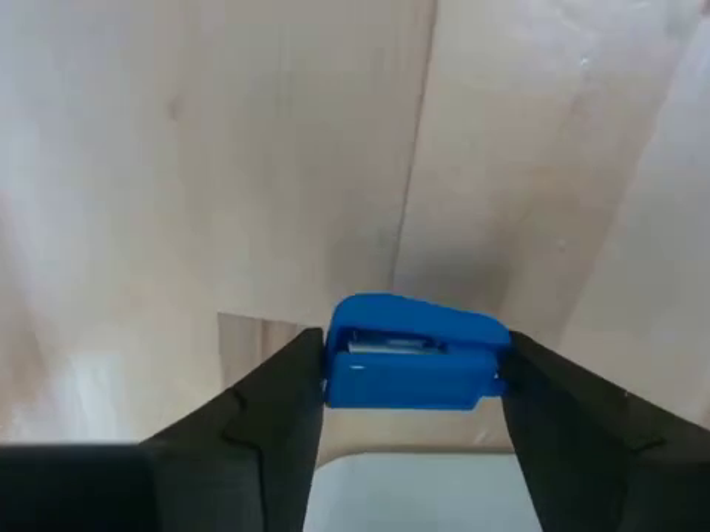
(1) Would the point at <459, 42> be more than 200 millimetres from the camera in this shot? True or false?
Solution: False
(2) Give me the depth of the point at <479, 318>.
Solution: 10.1 centimetres
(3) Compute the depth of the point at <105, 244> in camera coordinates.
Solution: 11.9 centimetres
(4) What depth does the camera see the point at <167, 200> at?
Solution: 11.0 centimetres
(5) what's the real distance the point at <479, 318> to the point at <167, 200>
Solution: 7.4 centimetres
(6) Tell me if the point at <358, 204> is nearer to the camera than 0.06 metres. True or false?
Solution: False
